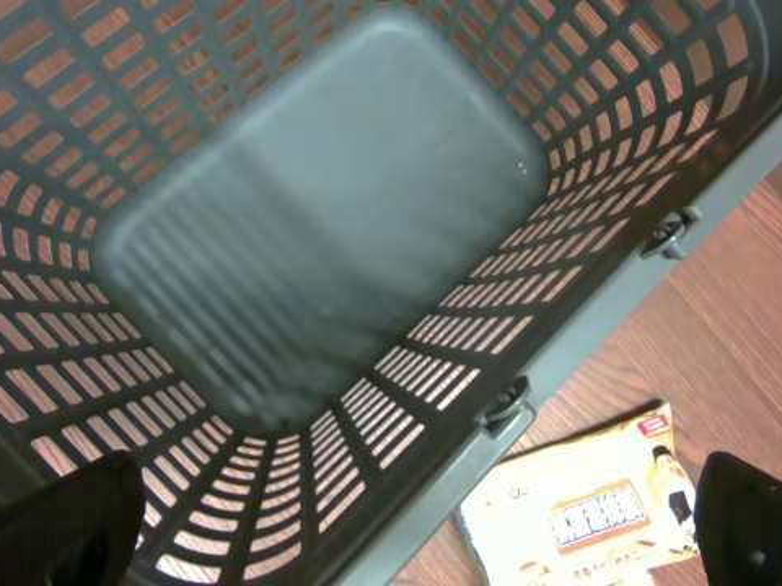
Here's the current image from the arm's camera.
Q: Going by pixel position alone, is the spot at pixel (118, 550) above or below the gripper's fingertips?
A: below
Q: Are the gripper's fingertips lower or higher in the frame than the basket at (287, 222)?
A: lower
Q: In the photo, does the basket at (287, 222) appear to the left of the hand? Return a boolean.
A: true
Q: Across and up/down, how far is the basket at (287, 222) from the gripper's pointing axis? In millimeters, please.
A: left by 104 millimetres and down by 70 millimetres
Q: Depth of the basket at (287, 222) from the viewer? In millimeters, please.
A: about 448 millimetres
